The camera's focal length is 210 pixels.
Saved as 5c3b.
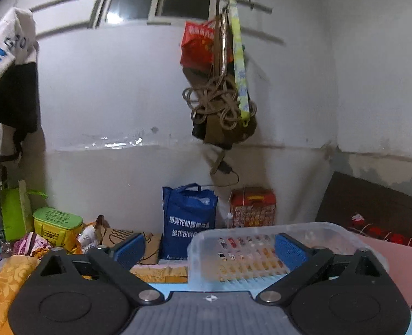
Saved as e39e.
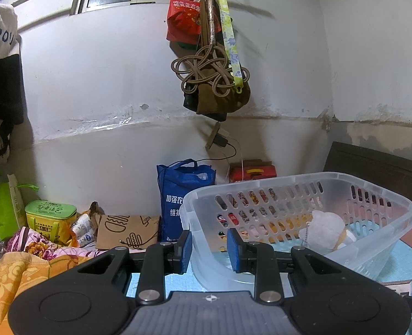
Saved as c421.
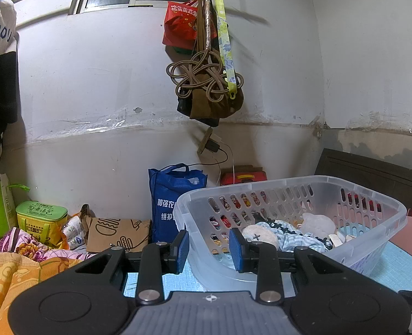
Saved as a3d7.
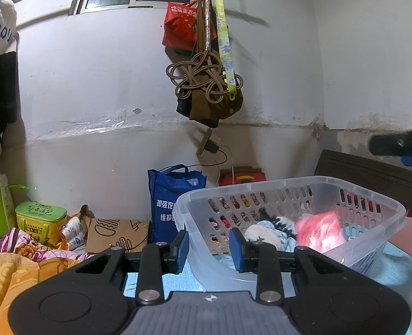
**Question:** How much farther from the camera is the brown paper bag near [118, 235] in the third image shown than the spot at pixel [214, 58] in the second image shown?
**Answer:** 139 mm

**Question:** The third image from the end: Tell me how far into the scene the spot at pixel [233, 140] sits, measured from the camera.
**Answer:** 1038 mm

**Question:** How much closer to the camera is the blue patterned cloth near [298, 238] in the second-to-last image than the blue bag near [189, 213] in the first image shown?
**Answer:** 694 mm

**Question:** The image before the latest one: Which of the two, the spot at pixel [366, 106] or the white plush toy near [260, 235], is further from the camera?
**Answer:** The spot at pixel [366, 106]

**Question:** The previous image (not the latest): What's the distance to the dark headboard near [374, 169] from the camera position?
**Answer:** 830 mm

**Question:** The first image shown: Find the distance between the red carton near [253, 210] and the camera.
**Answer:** 1100 mm

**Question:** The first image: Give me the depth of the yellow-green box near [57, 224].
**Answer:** 768 mm

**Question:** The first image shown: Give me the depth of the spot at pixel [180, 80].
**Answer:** 962 mm

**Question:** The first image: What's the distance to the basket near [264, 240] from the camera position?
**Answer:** 322 mm

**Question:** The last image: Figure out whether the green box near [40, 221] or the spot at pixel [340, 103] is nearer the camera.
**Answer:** The green box near [40, 221]

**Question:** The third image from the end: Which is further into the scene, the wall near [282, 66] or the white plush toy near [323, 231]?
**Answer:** The wall

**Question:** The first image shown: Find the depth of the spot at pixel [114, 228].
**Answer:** 990 mm

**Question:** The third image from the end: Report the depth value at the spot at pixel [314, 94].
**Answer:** 1119 mm

